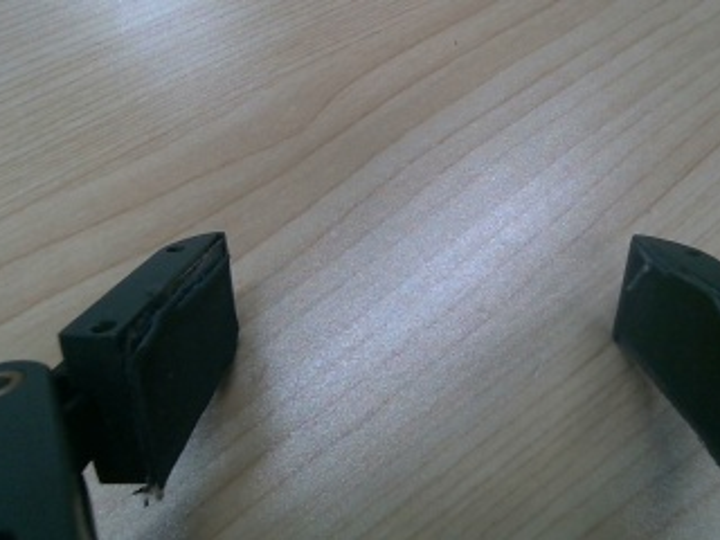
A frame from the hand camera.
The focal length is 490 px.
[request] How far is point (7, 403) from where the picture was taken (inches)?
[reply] The camera is 2.2 inches from point (7, 403).
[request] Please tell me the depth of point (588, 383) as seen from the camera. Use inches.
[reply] Close to 3.9 inches.
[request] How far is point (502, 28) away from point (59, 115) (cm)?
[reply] Straight line: 12.6 centimeters.
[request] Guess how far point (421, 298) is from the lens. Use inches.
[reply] 4.3 inches, roughly.
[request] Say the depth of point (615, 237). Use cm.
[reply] Maybe 11.3 centimeters.
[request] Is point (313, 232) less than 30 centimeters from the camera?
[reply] Yes
